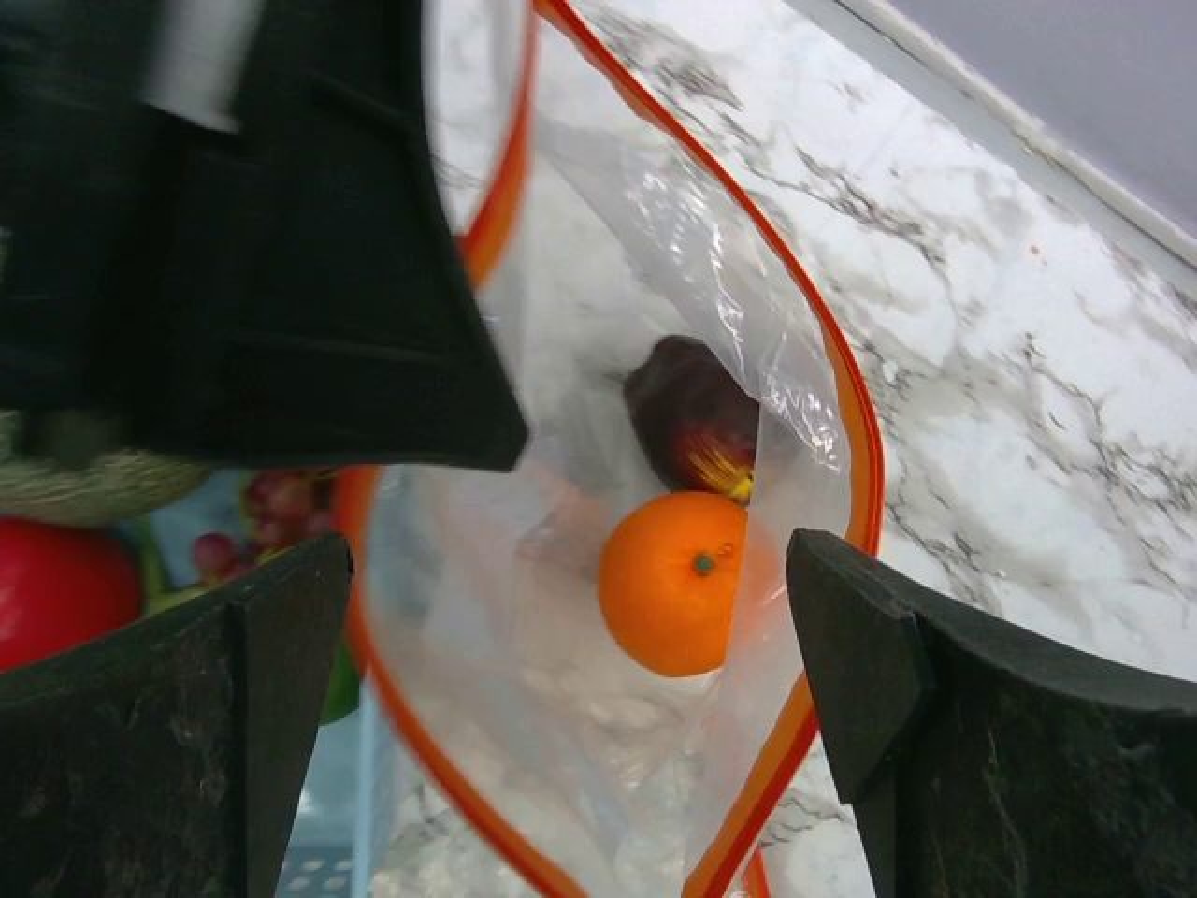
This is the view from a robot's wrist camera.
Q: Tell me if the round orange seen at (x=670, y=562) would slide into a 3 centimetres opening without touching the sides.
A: No.
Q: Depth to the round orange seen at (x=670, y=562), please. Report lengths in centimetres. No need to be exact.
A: About 29 centimetres.
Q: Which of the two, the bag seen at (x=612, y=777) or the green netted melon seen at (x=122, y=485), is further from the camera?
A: The bag.
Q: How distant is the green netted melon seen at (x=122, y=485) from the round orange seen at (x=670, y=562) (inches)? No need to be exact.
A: About 8 inches.
